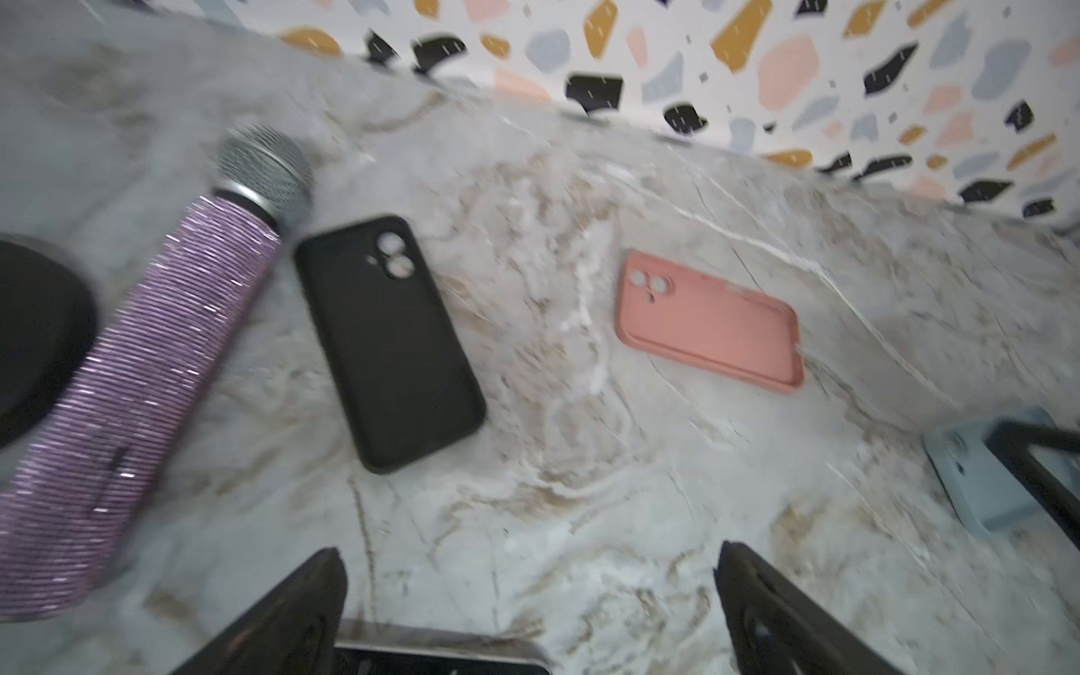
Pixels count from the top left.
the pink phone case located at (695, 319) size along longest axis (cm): 15.1
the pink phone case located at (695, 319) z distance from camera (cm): 29.0
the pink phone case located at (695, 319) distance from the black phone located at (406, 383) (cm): 21.4
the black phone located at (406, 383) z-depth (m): 0.222
